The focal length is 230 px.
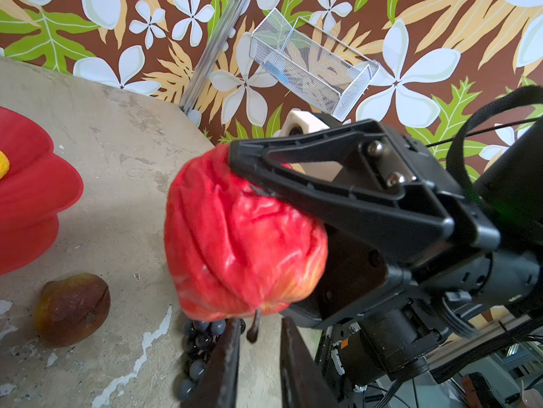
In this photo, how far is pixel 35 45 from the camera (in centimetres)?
41.8

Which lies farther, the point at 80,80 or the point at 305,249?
the point at 80,80

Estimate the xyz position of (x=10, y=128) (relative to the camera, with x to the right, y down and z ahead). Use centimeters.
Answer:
(-30.2, -8.1, 24.7)

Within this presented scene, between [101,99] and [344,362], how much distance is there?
66.6 centimetres

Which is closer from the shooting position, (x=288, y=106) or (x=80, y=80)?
(x=80, y=80)

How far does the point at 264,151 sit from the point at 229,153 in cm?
1.4

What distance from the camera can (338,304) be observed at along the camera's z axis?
12.5 cm

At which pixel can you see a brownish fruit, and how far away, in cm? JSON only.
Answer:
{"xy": [73, 308], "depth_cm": 17.5}

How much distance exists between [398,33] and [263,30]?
31.3 cm

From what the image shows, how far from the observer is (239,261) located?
0.081 m

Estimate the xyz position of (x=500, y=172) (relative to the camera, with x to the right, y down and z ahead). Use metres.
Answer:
(0.131, -0.017, 0.138)

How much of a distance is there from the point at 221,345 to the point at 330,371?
14.22 inches

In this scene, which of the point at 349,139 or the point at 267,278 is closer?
the point at 267,278

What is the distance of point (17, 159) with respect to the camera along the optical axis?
245 millimetres

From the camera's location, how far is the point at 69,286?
179 millimetres

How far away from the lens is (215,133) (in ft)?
2.589

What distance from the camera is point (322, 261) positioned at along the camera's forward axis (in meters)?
0.095

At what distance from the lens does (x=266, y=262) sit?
82 mm
